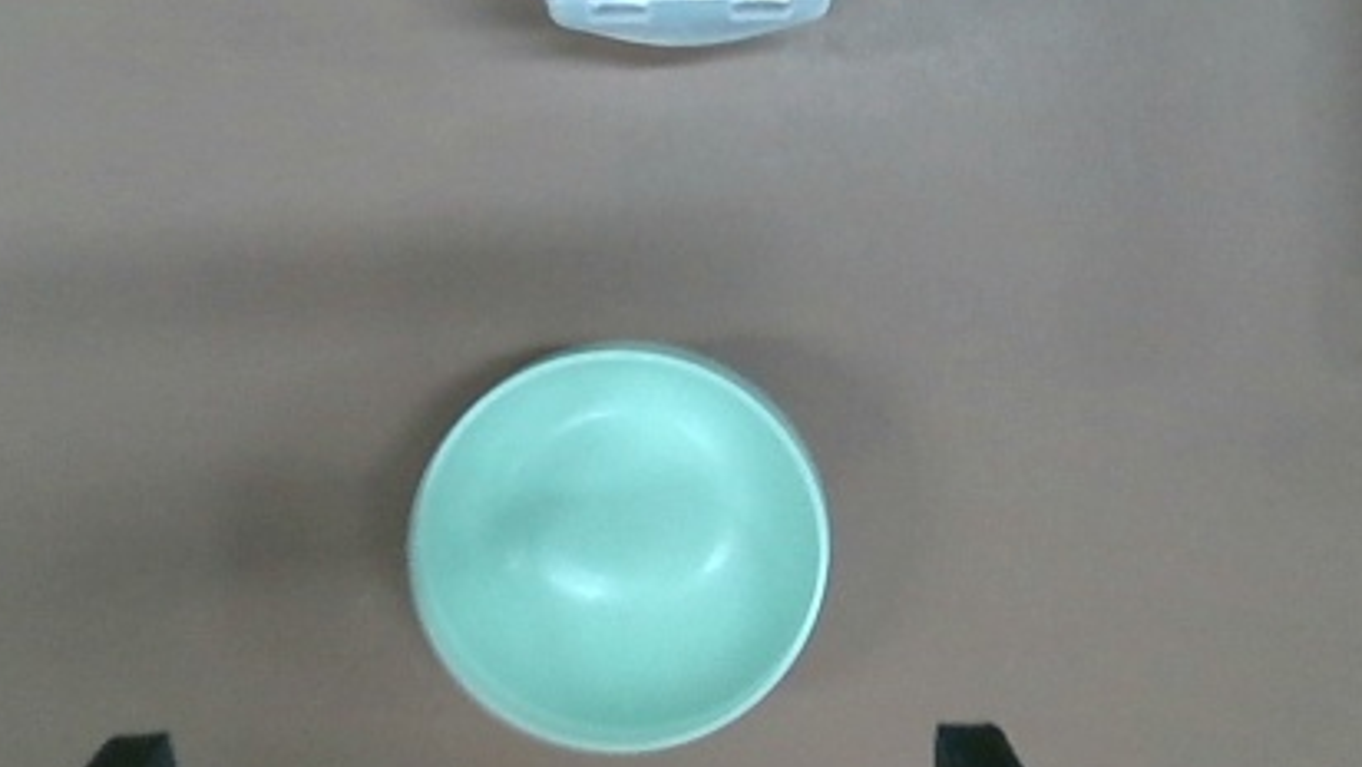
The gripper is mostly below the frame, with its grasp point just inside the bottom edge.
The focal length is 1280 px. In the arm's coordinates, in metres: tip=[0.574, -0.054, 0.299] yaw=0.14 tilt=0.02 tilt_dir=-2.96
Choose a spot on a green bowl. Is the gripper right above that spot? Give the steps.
Green bowl: pixel (616, 543)
Where the gripper would land: (616, 366)
Offset right in the image: about -0.001 m
Offset up in the image: about -0.064 m
Image right, in the arm's axes = (cos(yaw), sin(yaw)) = (cos(0.14), sin(0.14)) = (0.990, 0.140)
Image up, in the arm's axes = (-sin(yaw), cos(yaw)) = (-0.140, 0.990)
Move = offset right * image right + offset up * image up = -0.001 * (0.990, 0.140) + (-0.064) * (-0.140, 0.990) = (0.008, -0.064) m
Goal = tip + move = (0.574, -0.054) + (0.008, -0.064) = (0.582, -0.118) m
Length of the move = sqrt(0.008^2 + (-0.064)^2) = 0.064 m
Lined up (within 0.02 m)? 0.064 >= 0.02, so no
